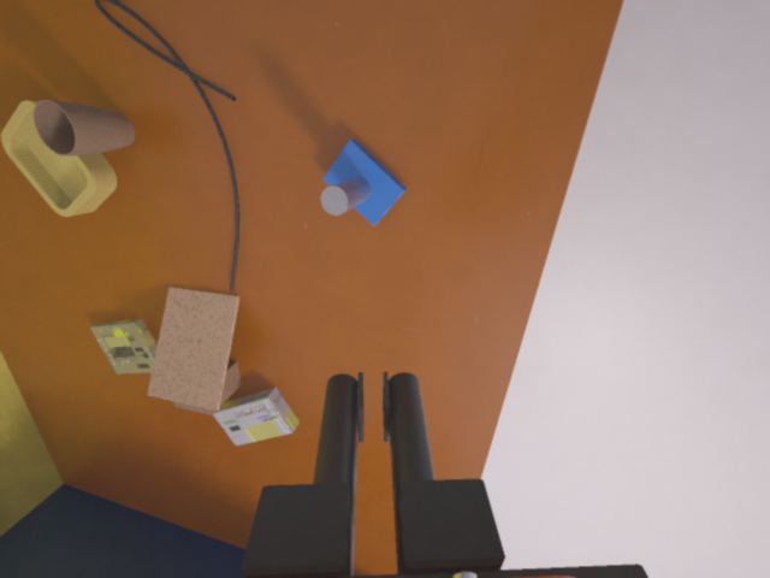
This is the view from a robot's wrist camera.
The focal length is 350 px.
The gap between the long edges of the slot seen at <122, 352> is 20 millimeters.
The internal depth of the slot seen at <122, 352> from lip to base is 12 millimeters.
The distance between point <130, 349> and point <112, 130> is 343 millimeters.
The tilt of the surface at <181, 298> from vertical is 59°.
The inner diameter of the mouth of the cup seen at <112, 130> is 46 millimeters.
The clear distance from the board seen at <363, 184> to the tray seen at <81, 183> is 281 millimeters.
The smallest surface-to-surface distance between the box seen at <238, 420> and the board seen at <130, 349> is 102 millimeters.
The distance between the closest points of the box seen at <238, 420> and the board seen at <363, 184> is 294 millimeters.
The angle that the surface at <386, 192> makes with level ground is 0°.
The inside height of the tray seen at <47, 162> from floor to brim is 21 millimeters.
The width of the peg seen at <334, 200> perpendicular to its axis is 24 millimeters.
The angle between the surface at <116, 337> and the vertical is 90°.
